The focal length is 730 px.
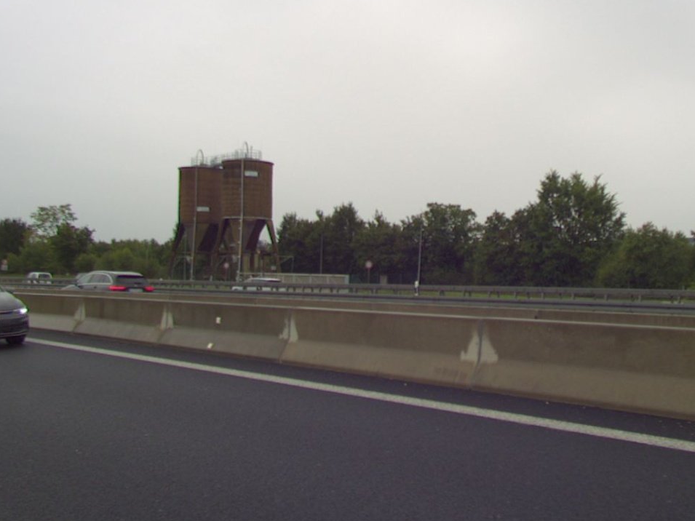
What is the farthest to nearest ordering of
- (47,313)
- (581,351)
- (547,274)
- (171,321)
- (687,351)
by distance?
(547,274), (47,313), (171,321), (581,351), (687,351)

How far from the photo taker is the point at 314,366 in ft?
33.4

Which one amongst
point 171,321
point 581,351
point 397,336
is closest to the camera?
point 581,351

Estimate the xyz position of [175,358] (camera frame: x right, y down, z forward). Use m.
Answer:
(-2.72, 1.52, 11.87)

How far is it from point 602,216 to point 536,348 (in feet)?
205

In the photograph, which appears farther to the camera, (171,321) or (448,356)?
(171,321)

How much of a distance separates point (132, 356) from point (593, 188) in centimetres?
6220

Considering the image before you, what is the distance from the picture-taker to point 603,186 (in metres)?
67.1

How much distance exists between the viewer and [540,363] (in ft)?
25.6

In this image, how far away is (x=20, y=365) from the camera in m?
11.6

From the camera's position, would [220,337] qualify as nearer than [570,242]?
Yes

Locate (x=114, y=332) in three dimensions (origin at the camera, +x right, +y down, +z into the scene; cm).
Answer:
(-450, 136, 1462)

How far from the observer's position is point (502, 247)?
7319cm

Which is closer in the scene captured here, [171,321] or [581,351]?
[581,351]

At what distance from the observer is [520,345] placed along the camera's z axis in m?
7.97

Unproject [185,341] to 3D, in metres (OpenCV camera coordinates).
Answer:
(-2.73, 1.35, 12.72)

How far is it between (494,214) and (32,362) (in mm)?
66169

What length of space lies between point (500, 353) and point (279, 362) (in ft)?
12.7

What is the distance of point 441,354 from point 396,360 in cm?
70

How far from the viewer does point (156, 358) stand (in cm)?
1212

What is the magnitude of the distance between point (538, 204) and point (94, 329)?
58.2 meters

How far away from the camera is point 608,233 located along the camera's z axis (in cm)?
6561

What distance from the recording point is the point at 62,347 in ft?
46.2
